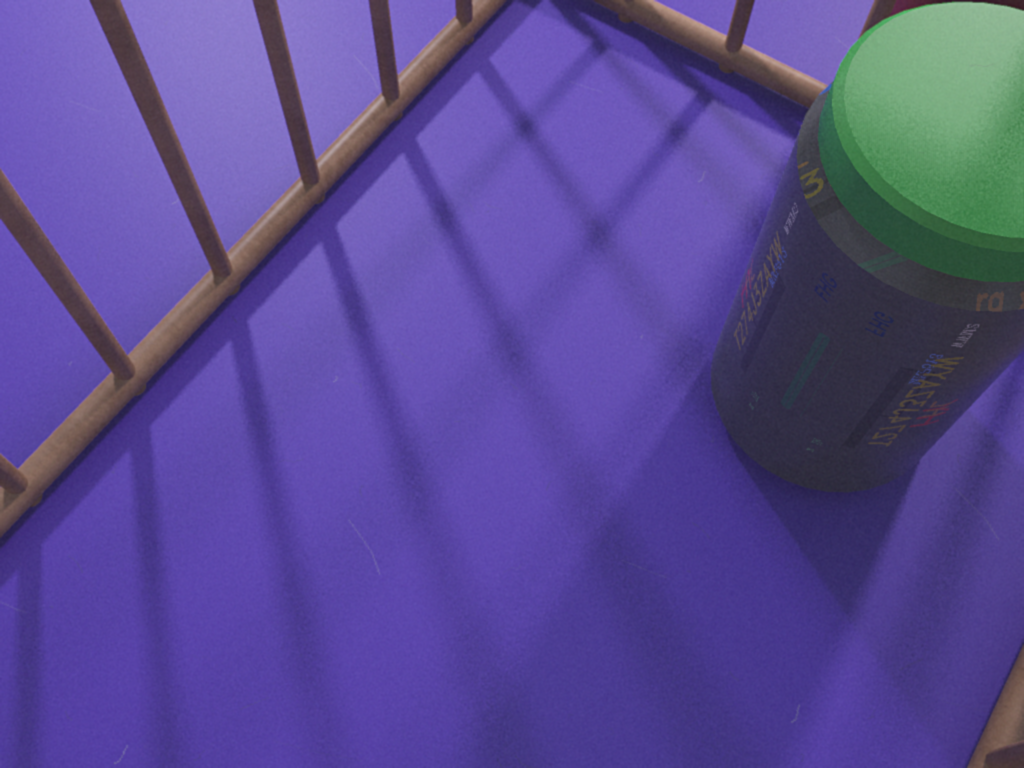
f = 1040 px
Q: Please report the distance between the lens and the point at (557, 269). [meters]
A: 0.360 meters
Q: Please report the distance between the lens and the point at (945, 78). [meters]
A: 0.224 meters
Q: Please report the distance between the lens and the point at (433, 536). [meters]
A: 0.317 meters
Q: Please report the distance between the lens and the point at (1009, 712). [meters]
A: 0.285 meters
